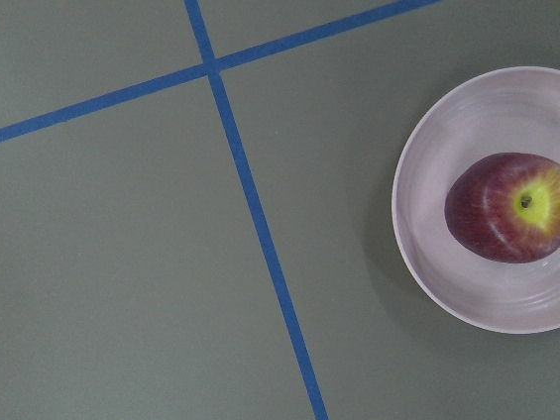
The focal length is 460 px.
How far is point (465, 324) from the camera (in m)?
0.375
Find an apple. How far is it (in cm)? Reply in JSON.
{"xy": [504, 202], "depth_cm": 30.0}
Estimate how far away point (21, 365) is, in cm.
37.8
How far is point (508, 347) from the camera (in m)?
0.375
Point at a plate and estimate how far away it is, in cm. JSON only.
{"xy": [505, 109], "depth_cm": 35.4}
